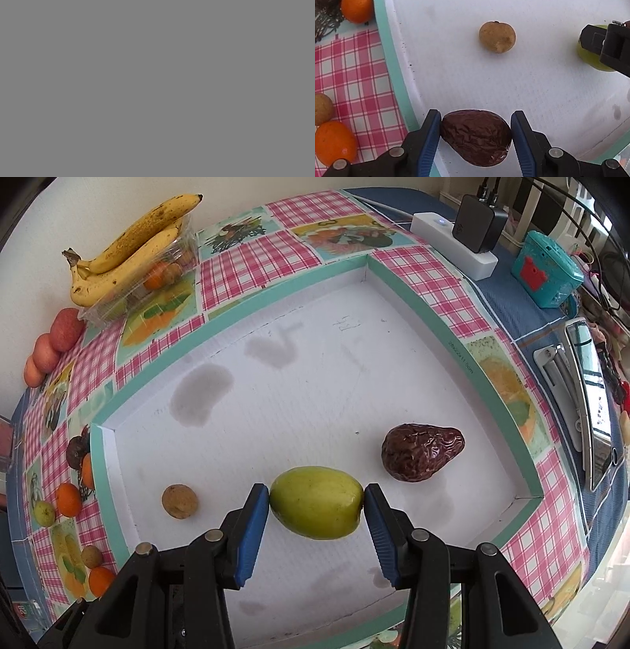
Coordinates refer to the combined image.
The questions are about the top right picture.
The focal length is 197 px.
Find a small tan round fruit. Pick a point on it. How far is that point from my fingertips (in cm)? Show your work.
Where the fingertips would meet: pixel (473, 114), depth ≈ 13.1 cm
Small tan round fruit: pixel (497, 36), depth ≈ 13.6 cm
Ahead = object depth − fingertip depth = 13.6 − 13.1 = 0.5 cm
Right of the fingertips ≈ 1.7 cm
Down from the fingertips ≈ -5.3 cm
Straight-line distance = √(ahead² + right² + down²) = √(0.5² + 1.7² + (-5.3)²) = 5.6 cm
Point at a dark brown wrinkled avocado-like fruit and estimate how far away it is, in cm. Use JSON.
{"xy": [476, 142], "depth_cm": 10.2}
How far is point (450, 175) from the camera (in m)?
0.125
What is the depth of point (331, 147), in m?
0.096
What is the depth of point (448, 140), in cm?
10.7
